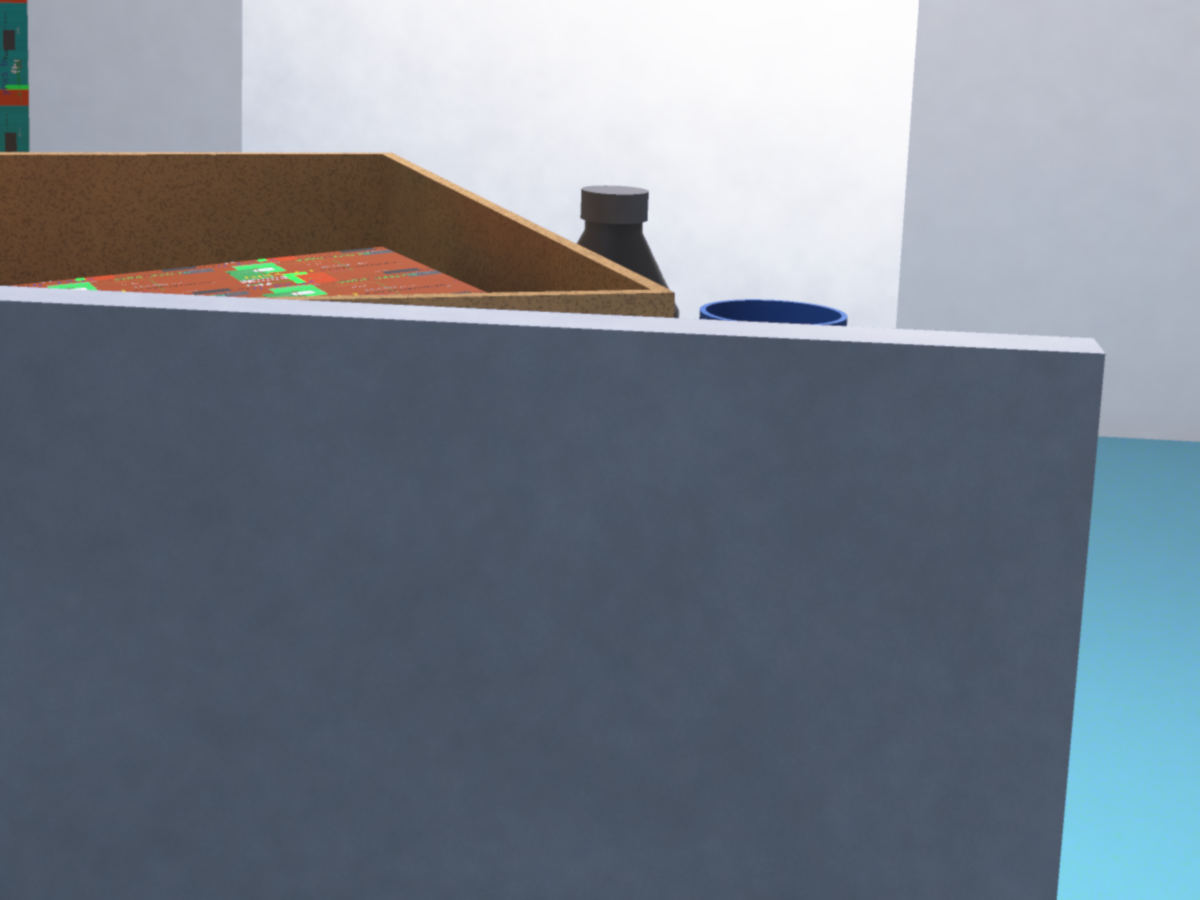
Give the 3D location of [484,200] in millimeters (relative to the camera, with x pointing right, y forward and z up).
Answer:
(-50, 1064, 108)

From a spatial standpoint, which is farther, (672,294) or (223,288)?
(223,288)

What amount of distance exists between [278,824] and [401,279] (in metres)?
0.38

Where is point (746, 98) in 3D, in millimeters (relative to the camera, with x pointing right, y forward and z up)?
(153, 2569, 367)

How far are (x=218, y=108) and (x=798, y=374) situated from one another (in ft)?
13.46

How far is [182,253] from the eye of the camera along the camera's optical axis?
119.2cm

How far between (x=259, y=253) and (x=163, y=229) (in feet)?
0.16

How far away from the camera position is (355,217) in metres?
1.22

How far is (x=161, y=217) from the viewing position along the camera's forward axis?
1185 millimetres

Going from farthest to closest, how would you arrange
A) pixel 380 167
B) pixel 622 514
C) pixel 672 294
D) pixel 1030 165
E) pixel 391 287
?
pixel 1030 165, pixel 380 167, pixel 391 287, pixel 672 294, pixel 622 514

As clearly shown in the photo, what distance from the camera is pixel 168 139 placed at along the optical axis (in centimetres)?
460.9

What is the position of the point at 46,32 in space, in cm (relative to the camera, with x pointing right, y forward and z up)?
(-103.2, 458.0, 77.8)

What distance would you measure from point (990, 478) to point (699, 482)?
72 millimetres

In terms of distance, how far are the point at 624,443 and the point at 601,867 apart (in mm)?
114

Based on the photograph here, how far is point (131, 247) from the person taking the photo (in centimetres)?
118.4

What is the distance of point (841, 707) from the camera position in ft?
2.06

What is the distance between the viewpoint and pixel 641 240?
3.551 feet

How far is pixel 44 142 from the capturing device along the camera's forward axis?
4.63 metres

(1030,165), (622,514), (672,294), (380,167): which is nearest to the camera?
(622,514)

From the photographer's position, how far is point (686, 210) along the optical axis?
102.33 inches

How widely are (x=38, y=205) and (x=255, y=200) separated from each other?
10.4 cm

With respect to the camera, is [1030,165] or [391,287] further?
[1030,165]

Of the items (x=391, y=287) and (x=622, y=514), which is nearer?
(x=622, y=514)
